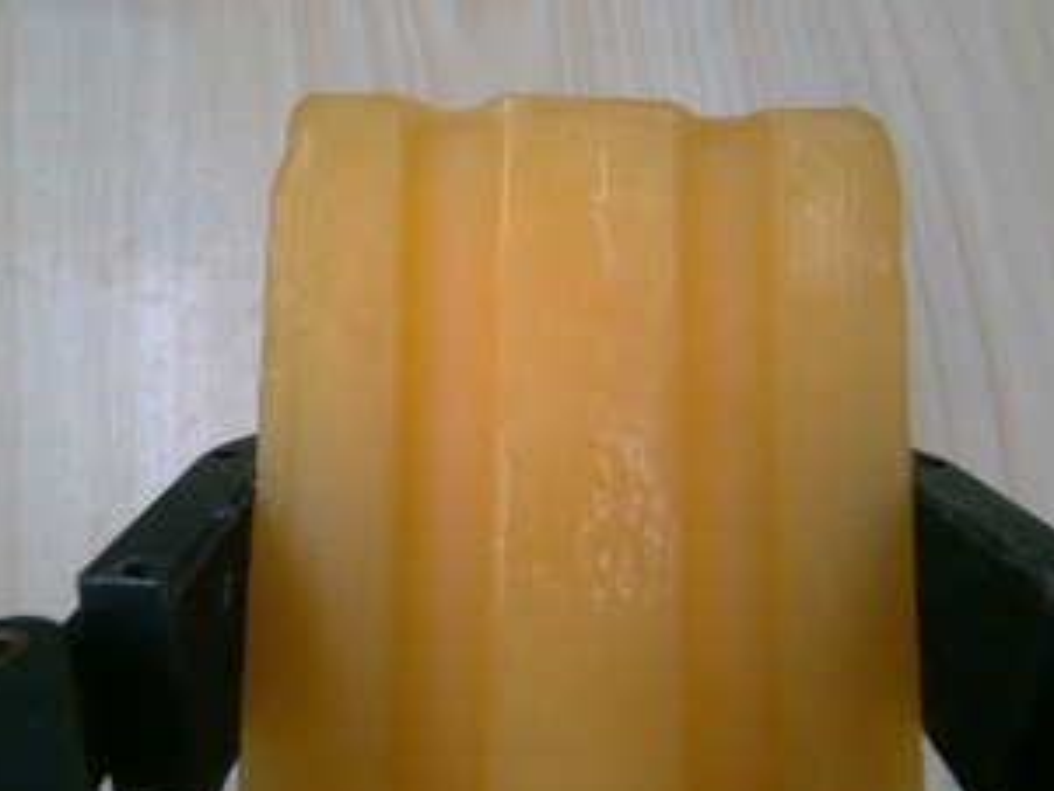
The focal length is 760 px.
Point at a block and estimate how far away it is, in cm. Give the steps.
Position in the image: (572, 435)
Edges: (260, 467), (912, 467)
Apparent size = 912 - 260 = 652 px
True size ~ 6.5 cm
Distance = focal length * true size / apparent size = 760 * 6.5 / 652 = 7.6 cm
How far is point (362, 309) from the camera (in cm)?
7.6
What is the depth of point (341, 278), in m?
0.077
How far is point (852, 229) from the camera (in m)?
0.077
